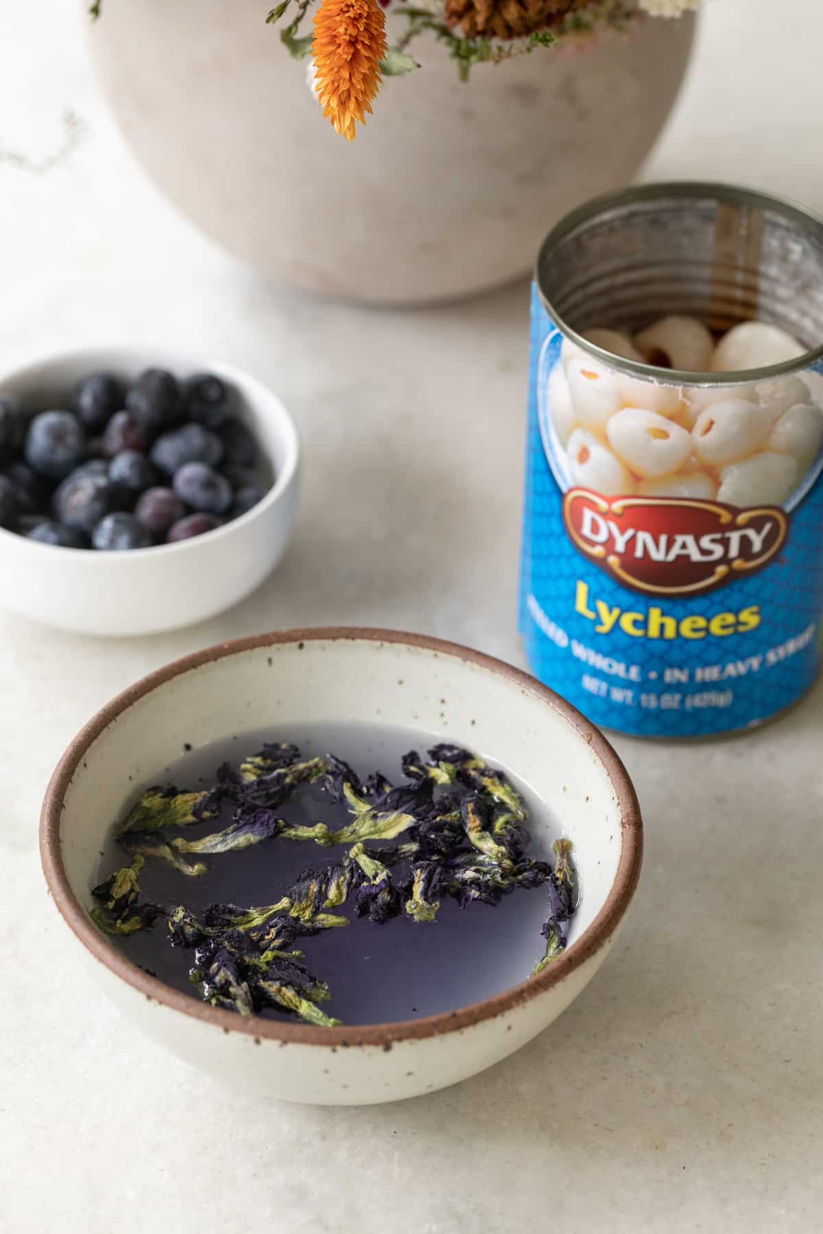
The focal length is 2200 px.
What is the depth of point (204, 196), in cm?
64.7
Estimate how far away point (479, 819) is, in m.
0.499
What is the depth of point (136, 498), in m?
0.592
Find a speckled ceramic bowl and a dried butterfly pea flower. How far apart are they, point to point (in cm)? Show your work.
Speckled ceramic bowl: at (337, 698), depth ≈ 52.5 cm
Dried butterfly pea flower: at (354, 829), depth ≈ 50.1 cm
Gap across the image ≈ 2.9 cm
Depth gap = 52.5 - 50.1 = 2.4 cm
Total distance = sqrt(gap across the image^2 + depth gap^2) = sqrt(2.9^2 + 2.4^2) = 3.8 cm
